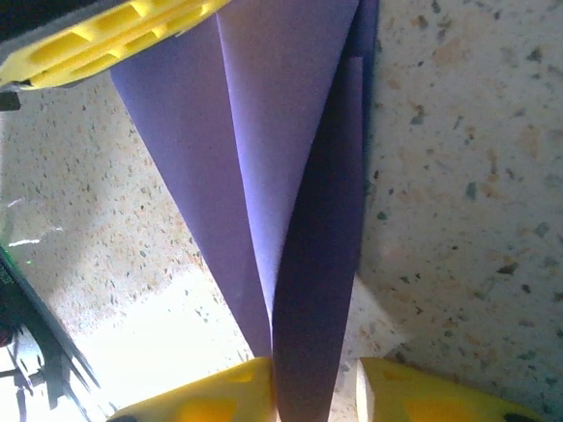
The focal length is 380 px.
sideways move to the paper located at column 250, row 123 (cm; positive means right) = -1.6
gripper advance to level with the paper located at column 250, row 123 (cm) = 2.2
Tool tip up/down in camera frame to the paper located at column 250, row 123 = up
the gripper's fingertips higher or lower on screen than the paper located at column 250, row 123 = lower
